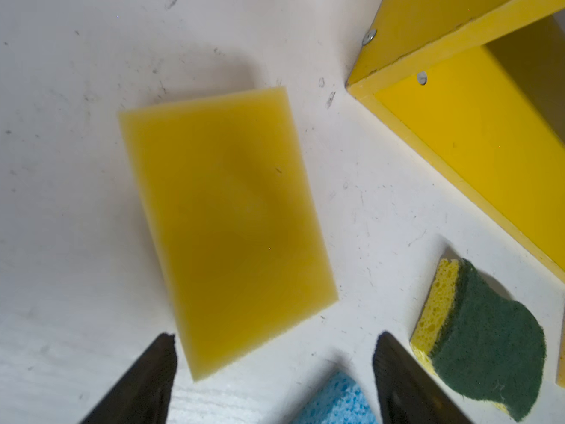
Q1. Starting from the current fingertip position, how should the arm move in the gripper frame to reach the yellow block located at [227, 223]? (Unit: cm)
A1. Left by 1.8 cm, up by 2.1 cm, forward by 3.4 cm

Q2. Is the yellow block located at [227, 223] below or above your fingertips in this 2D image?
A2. Above

